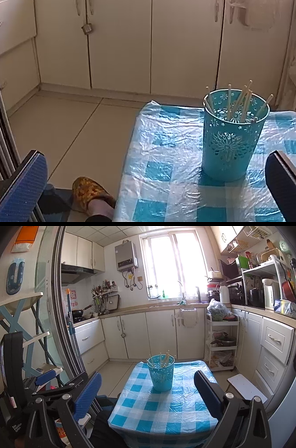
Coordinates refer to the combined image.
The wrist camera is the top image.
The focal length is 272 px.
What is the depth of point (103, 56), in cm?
153.6
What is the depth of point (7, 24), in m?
1.239
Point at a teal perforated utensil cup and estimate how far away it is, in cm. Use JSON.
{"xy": [234, 138], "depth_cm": 46.3}
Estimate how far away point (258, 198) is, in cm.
47.2
